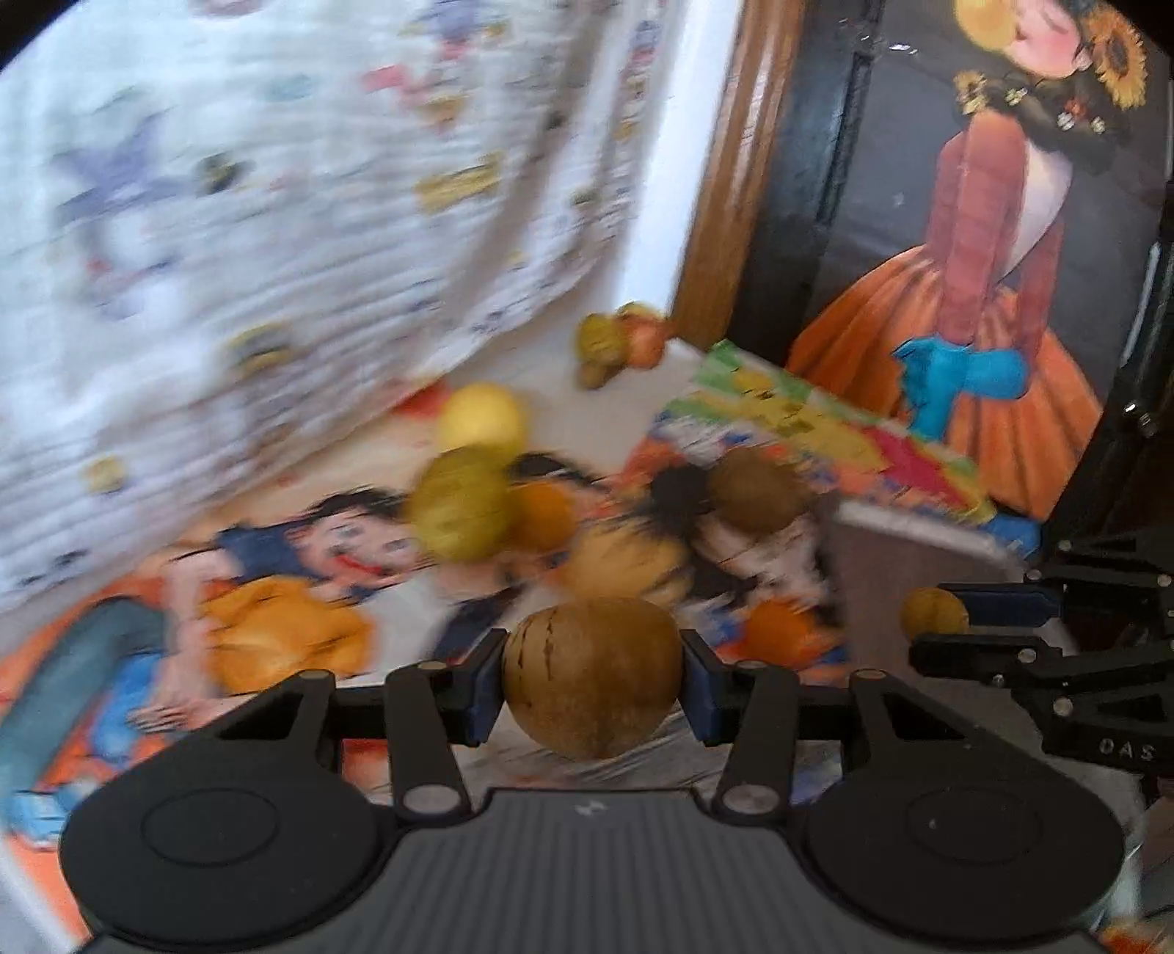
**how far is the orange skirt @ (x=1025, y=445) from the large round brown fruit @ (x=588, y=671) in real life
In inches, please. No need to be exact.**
39 in

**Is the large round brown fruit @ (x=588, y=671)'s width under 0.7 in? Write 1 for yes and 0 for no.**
0

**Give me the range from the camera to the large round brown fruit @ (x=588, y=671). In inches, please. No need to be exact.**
5 in

